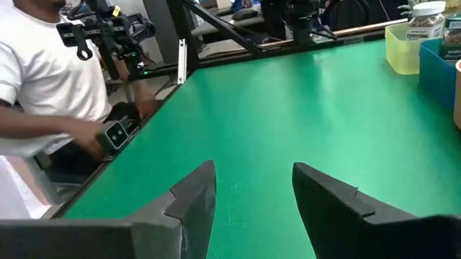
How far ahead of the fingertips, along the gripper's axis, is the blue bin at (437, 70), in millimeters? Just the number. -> 252
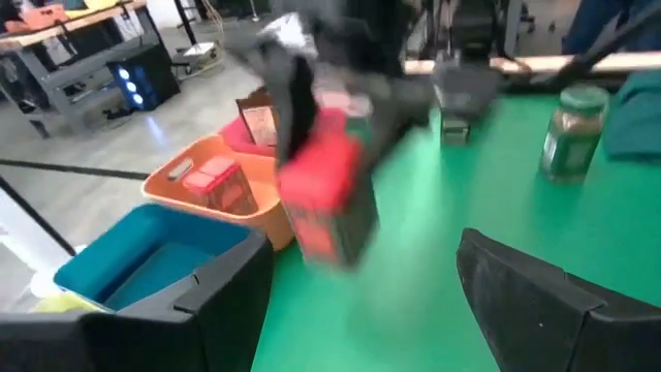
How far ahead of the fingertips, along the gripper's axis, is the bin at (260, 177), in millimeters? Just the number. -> 401
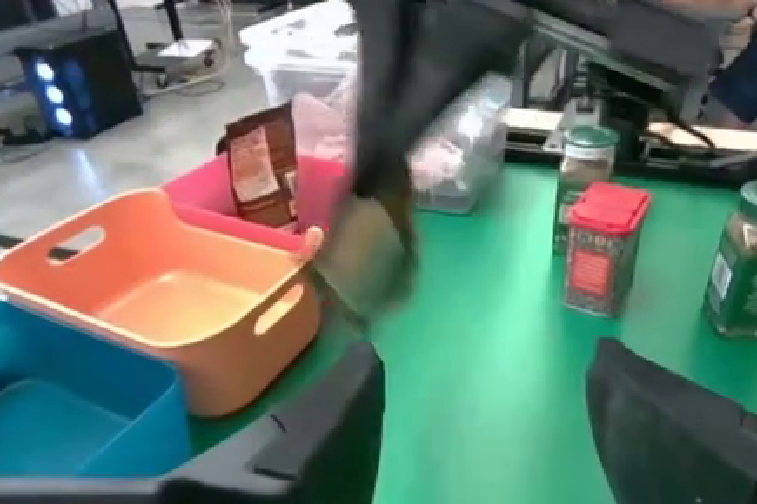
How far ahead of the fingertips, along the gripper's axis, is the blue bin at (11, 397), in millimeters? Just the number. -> 251
